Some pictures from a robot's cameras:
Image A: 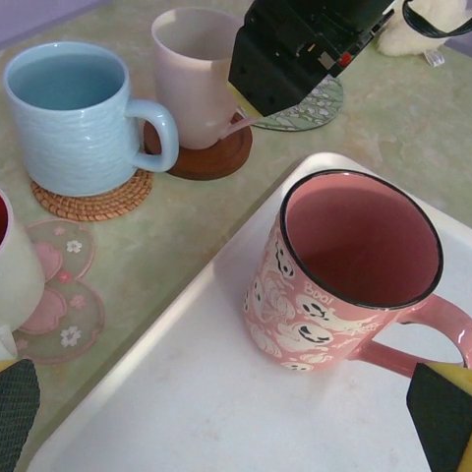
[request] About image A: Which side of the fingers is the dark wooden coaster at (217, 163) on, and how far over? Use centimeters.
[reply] For the dark wooden coaster at (217, 163): 0.6 centimetres left.
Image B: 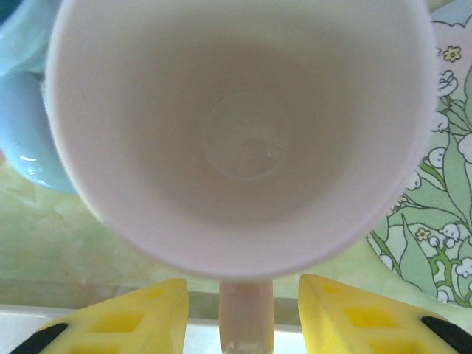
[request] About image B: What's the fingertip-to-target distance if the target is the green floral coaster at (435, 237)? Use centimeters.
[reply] Looks like 13.2 centimetres.
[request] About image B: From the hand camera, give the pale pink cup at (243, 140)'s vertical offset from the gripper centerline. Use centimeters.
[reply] I'd say 2.5 centimetres up.
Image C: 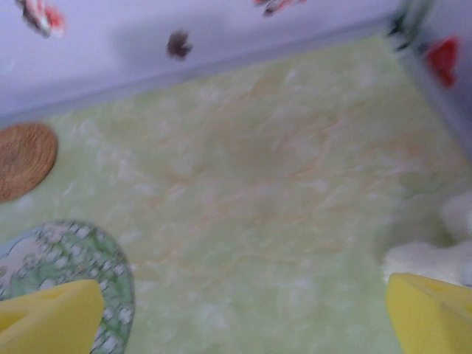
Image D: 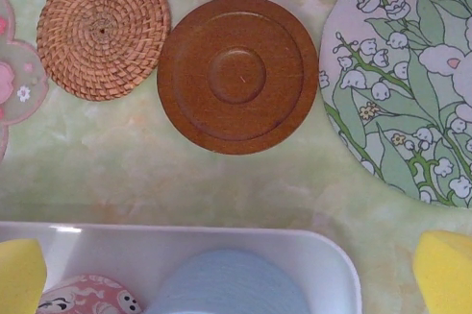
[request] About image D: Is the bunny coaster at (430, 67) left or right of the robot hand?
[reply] That's right.
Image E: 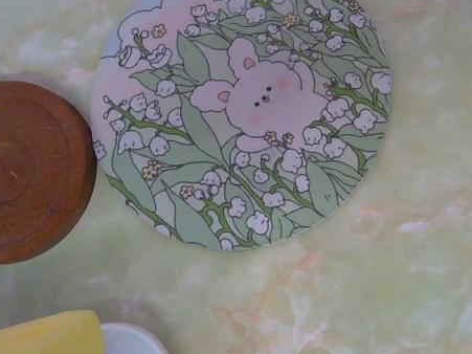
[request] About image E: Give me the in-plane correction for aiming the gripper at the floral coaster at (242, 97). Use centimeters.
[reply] Correction is 3.3 centimetres left and 0.8 centimetres up.
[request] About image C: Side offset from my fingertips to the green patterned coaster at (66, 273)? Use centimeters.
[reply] Best guess: 16.7 centimetres left.
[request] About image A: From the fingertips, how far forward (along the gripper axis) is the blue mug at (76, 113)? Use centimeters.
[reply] 20.2 centimetres from the fingertips.
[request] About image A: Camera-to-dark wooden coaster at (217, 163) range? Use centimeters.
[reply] 37.0 centimetres or so.
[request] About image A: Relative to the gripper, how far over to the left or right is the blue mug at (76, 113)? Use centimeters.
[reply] Looks like 10.2 centimetres left.
